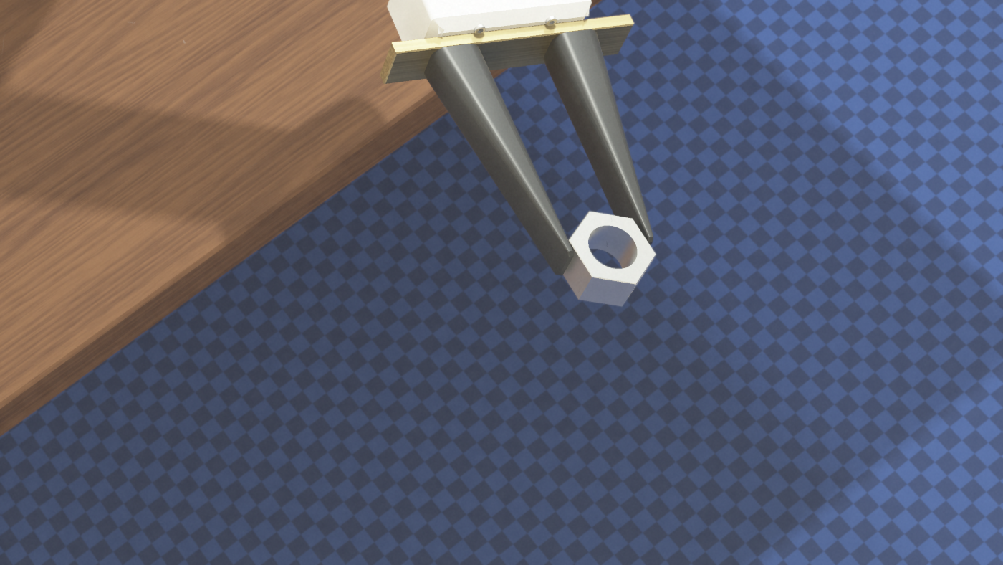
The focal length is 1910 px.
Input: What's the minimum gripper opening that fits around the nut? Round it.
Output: About 3 centimeters.
